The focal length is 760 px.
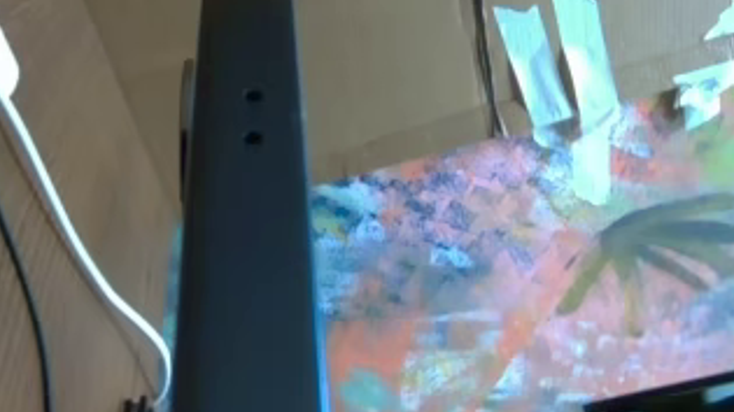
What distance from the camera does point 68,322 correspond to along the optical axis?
549 mm

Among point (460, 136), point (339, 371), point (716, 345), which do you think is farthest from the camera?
point (716, 345)

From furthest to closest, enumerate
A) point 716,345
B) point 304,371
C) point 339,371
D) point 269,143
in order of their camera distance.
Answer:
point 716,345 → point 339,371 → point 269,143 → point 304,371

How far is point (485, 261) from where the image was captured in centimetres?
115.5

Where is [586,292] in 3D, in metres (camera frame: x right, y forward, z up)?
(0.326, 1.209, -0.132)

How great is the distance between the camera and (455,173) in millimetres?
1072

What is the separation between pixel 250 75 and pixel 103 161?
691 millimetres

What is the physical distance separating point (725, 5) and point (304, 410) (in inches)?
42.29

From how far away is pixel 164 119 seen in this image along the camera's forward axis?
93.2 cm

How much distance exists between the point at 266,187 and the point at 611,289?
119.1cm

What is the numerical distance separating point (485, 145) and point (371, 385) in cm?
43.9

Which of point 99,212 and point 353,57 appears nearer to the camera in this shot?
point 99,212

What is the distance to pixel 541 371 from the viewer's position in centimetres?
127.6

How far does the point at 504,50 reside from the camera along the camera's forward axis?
0.99 meters

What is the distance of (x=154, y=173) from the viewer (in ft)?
3.12

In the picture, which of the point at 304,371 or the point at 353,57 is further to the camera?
the point at 353,57

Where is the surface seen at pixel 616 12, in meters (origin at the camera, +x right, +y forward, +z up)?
(0.302, 0.991, 0.238)

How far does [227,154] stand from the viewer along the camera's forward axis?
94mm

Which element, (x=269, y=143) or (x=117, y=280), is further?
(x=117, y=280)

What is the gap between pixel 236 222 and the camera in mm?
87

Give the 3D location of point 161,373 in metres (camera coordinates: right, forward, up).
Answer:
(-0.208, 0.743, -0.170)

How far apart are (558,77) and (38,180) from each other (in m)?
0.70

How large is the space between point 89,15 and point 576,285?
803 mm
